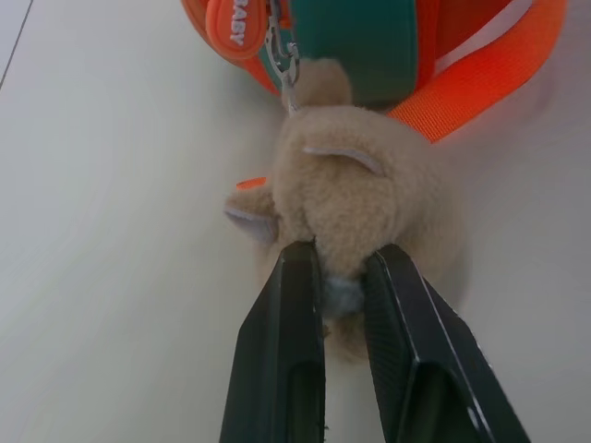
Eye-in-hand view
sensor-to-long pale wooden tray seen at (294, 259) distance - No long pale wooden tray in view
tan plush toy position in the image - (366, 211)
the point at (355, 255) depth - 8 cm
